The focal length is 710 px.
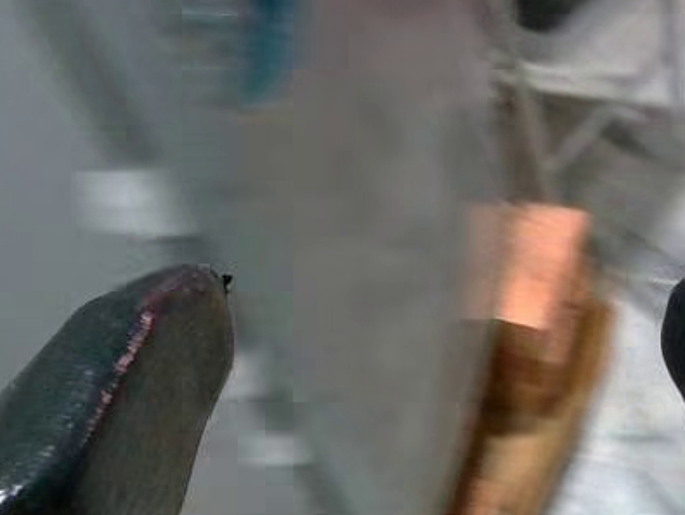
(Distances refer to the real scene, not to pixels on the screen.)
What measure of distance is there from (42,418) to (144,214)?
0.753 ft

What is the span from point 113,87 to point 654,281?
0.908 m

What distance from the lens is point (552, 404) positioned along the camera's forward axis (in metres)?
0.848

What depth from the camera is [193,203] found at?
0.282m

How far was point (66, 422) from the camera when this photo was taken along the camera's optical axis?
6.3 centimetres

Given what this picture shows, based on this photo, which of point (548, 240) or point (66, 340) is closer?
point (66, 340)

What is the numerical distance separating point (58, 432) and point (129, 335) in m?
0.013

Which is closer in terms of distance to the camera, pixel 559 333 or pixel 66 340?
pixel 66 340

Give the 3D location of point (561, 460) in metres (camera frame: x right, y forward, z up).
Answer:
(0.259, 0.819, -0.241)

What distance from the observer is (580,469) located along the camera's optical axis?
82.9 centimetres

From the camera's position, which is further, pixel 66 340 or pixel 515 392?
pixel 515 392

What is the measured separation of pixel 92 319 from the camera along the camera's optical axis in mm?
75

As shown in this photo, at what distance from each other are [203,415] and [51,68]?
18.8 centimetres

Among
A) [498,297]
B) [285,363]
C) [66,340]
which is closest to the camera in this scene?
[66,340]

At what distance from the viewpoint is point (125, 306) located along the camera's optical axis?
0.254ft

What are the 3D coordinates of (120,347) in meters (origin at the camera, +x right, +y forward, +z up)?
(-0.021, 0.071, -0.009)

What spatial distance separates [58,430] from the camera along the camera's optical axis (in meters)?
0.063

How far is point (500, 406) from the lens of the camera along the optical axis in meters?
0.878

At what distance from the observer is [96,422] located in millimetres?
64

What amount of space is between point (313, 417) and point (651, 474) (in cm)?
58.5

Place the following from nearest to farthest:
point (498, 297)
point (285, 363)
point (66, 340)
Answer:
point (66, 340) → point (285, 363) → point (498, 297)

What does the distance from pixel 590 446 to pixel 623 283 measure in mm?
265

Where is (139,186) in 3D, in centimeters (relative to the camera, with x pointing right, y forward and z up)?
(-7.6, 27.6, 2.7)
